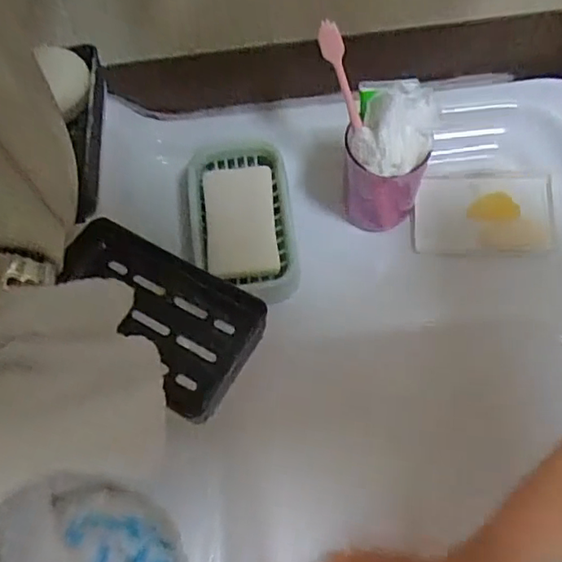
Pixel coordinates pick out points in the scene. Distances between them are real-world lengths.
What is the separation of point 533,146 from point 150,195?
34.5cm

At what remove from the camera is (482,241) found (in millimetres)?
510

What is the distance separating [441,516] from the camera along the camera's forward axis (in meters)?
0.516

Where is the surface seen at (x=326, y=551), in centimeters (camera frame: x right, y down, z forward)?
(4.1, 24.4, 52.7)

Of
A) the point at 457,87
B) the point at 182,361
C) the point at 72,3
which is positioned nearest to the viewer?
the point at 182,361

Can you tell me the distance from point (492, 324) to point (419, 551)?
21.5 centimetres

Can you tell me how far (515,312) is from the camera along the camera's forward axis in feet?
1.589

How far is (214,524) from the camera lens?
1.476 ft

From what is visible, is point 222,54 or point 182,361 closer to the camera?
point 182,361

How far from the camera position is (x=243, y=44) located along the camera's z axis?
19.27 inches

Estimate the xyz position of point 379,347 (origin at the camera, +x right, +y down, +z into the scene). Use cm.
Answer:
(8.5, 5.7, 50.1)

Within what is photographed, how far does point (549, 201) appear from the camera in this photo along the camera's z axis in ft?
1.674

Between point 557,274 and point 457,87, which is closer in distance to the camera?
point 557,274

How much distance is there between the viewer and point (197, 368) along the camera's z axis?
1.115 feet

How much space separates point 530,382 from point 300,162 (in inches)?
11.29

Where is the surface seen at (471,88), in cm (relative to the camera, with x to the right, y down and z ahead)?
(18.0, -18.1, 54.7)

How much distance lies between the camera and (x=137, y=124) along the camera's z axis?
524 mm

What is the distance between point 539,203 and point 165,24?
351 mm

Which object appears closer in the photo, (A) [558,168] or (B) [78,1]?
(B) [78,1]

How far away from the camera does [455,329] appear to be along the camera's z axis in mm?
487

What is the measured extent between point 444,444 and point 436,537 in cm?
8.5

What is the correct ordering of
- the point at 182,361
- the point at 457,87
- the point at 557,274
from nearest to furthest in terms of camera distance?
the point at 182,361 < the point at 557,274 < the point at 457,87
